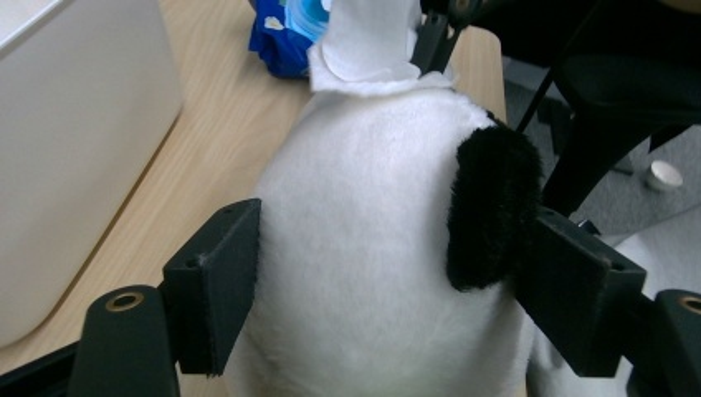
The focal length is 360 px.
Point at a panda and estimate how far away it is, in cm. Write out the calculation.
Position in the image: (397, 189)
Edges: (255, 195), (536, 208)
Size in pixels = √((536 - 255)² + (208 - 195)²) = 281 px
Real size ≈ 7.3 cm
Distance = focal length × real size / size in pixels = 360 × 7.3 / 281 = 9.4 cm
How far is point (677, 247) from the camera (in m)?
0.35
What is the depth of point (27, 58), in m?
0.16
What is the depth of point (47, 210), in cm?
19.7
